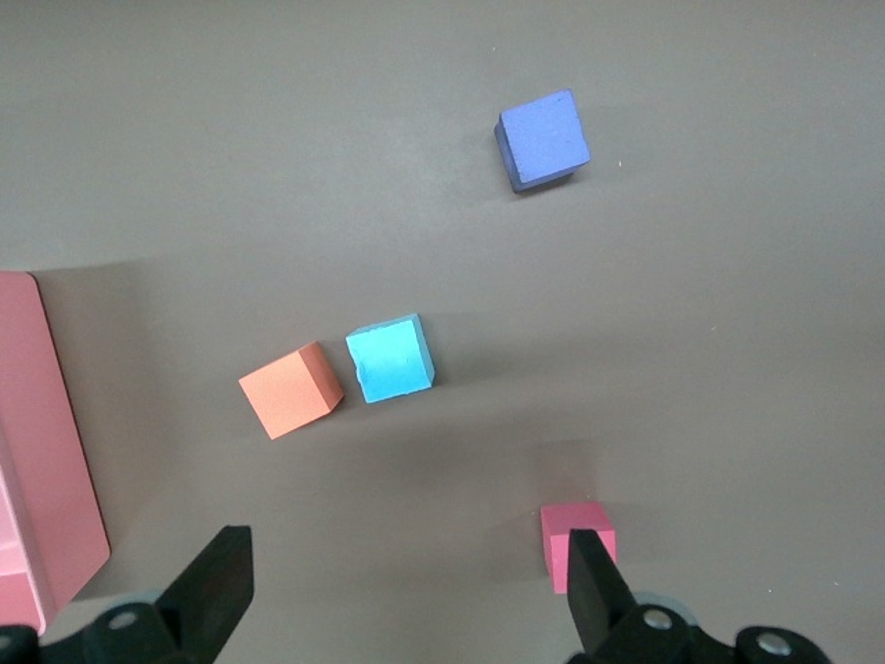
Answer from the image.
**Question:** Still short of the sky-blue block at [389, 352] after the jaws advance 0.7 m straight ahead? Yes or no?
**Answer:** No

**Question:** How far into the scene is the orange block at [291, 393], counting from the camera (meters)? Round it.
**Answer:** 0.46 m

**Question:** Test item: indicate whether the orange block at [291, 393] is located left or right of the gripper.
**Answer:** Left

**Question:** Relative to the gripper, how far over to the left or right is the blue block at [539, 134] (meters)? Round it.
**Answer:** 0.08 m to the right

**Question:** Relative to my gripper, is the sky-blue block at [389, 352] on the left or the right?
**Answer:** Left

